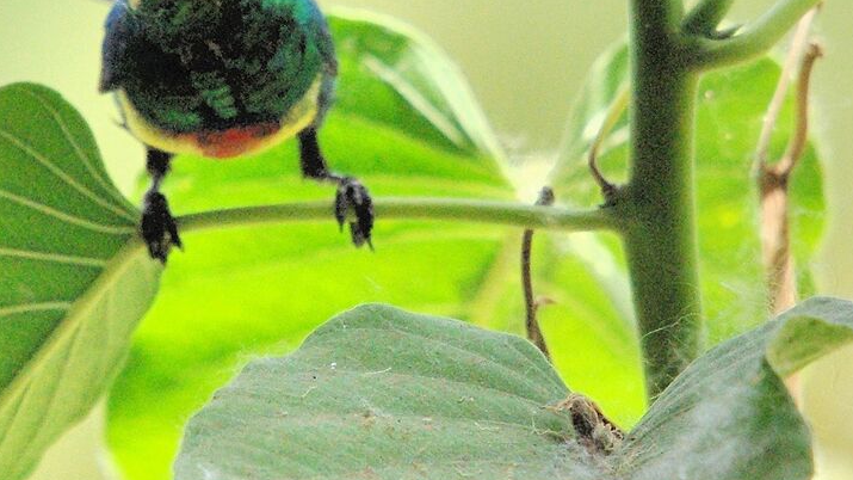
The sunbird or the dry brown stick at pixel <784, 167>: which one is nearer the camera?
the dry brown stick
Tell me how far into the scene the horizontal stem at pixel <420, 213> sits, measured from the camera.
23.3 centimetres
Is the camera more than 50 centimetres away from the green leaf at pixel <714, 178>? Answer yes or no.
no
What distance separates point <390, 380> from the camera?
19.9 centimetres
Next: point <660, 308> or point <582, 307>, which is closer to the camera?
point <660, 308>
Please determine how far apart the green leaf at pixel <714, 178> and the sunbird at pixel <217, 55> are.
8.8 centimetres
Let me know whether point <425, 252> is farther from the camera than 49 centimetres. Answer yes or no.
no
